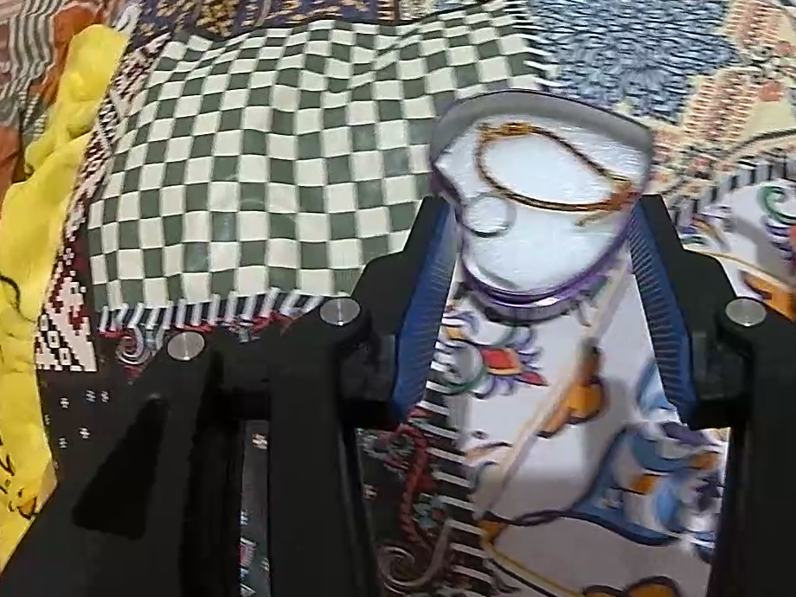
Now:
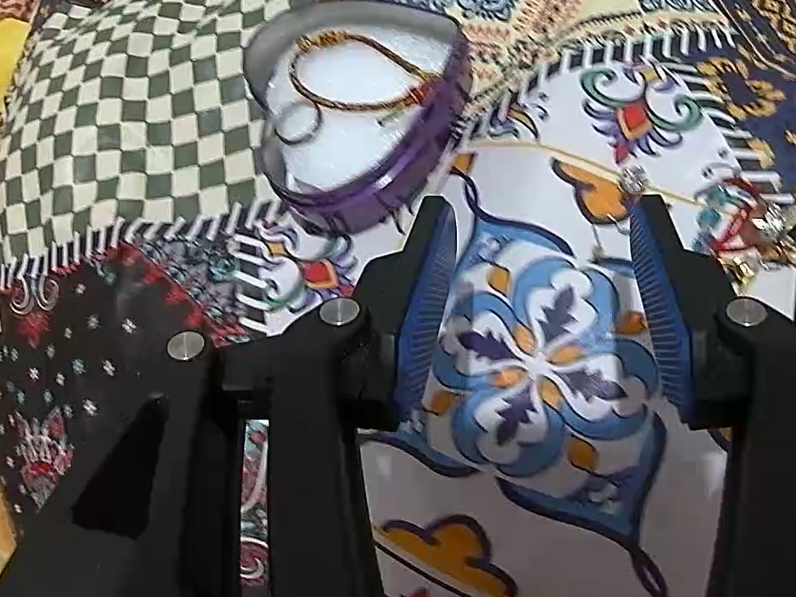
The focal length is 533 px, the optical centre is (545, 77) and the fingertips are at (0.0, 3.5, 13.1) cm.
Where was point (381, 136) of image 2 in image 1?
[578, 237]
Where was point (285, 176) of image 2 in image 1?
[469, 264]
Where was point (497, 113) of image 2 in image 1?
[678, 219]
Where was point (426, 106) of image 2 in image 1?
[624, 213]
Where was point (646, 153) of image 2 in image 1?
out of view
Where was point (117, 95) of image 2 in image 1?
[261, 151]
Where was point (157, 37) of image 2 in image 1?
[304, 93]
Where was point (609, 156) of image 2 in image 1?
[785, 268]
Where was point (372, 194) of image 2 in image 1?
[571, 294]
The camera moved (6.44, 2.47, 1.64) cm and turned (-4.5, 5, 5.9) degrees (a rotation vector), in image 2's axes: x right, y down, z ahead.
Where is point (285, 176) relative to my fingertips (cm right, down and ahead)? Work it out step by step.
Match in image 1: (469, 264)
Lens distortion: too large to triangulate
Estimated depth ≈ 18.2 cm
Right of the camera ≈ -9.8 cm
Down from the camera ≈ 3.7 cm
From the fingertips = (right, down, depth) - fingertips = (-9.8, 3.7, 18.2) - (0.0, 3.5, 13.1) = (-9.8, 0.2, 5.1) cm
Between the fingers? no
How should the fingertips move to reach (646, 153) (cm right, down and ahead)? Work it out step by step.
Match in image 1: out of view, so can't triangulate
Estimated depth ≈ 19.3 cm
Right of the camera = (x - centre x) × depth / focal length = (646 - 545) × 19.3 / 533 = 3.7 cm
Down from the camera = (y - centre y) × depth / focal length = (153 - 77) × 19.3 / 533 = 2.8 cm
From the fingertips = (right, down, depth) - fingertips = (3.7, 2.8, 19.3) - (0.0, 3.5, 13.1) = (3.7, -0.7, 6.2) cm
Between the fingers? no
